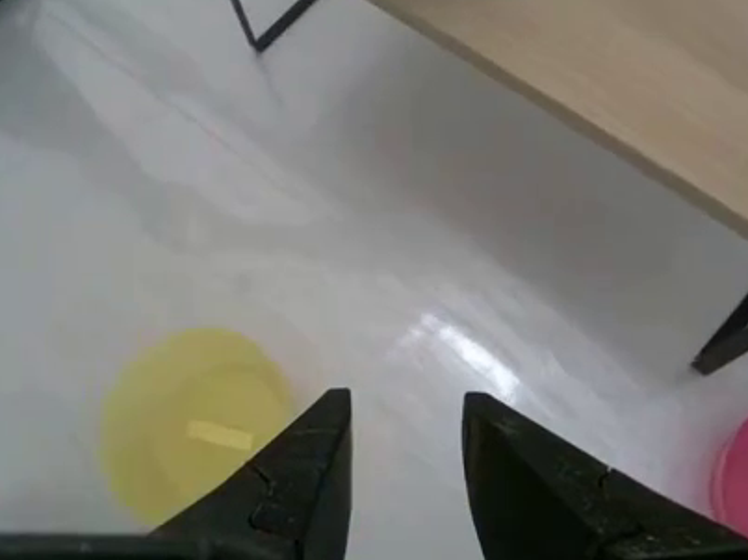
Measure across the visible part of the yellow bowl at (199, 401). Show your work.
True size ~ 12.9 cm
Opposite edges: (109, 480), (260, 350)
Apparent size = sqrt((260 - 109)**2 + (480 - 350)**2) = 199 px
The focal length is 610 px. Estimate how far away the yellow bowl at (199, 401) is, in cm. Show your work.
Distance from the camera = focal length * true size / apparent size = 610 * 12.9 / 199 = 39.5 cm
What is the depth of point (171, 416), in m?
0.400
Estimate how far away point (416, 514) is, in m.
0.366
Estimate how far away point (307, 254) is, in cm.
43.6
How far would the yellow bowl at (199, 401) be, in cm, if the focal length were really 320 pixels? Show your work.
Distance from the camera = focal length * true size / apparent size = 320 * 12.9 / 199 = 20.7 cm
